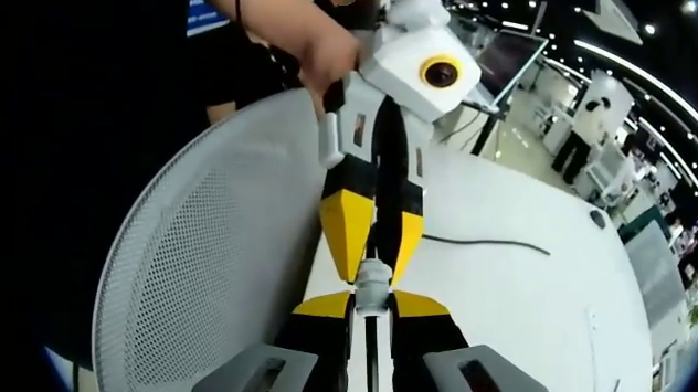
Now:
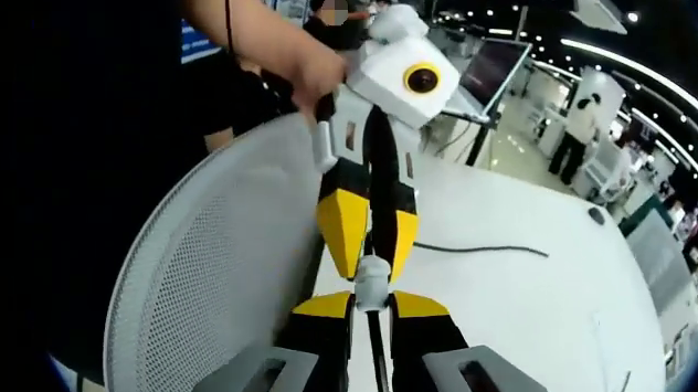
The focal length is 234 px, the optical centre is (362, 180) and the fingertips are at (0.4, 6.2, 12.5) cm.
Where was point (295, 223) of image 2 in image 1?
[295, 206]
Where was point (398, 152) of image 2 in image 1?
[408, 148]
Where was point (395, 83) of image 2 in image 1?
[412, 74]
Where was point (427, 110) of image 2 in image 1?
[443, 106]
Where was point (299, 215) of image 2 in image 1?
[300, 199]
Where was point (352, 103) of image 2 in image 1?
[364, 93]
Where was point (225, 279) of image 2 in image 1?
[220, 263]
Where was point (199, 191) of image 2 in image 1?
[195, 167]
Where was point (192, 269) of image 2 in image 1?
[184, 251]
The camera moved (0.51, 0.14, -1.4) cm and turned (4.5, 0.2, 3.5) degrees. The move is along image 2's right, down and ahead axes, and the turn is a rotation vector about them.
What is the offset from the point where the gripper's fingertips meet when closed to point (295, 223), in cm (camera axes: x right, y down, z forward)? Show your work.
In image 1: (295, 206)
Lens distortion: small
With the camera's turn undone = (295, 206) rotated by (-4.5, -0.2, -3.5) degrees = (296, 229)
Shift in y = 229 - 223 = 6 px, too small to triangulate
Estimated depth: about 32.5 cm
Right of the camera: about -9.8 cm
Down from the camera: about 6.3 cm
From the fingertips = (right, down, depth) - fingertips = (-9.8, 6.3, 32.5) - (0.4, 6.2, 12.5) = (-10.2, 0.1, 20.0) cm
Between the fingers? no
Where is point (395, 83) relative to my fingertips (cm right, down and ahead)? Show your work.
In image 1: (412, 74)
Lens distortion: too large to triangulate
Estimated depth: about 14.3 cm
Right of the camera: about 2.2 cm
Down from the camera: about -6.3 cm
From the fingertips = (right, down, depth) - fingertips = (2.2, -6.3, 14.3) - (0.4, 6.2, 12.5) = (1.8, -12.5, 1.8) cm
Between the fingers? no
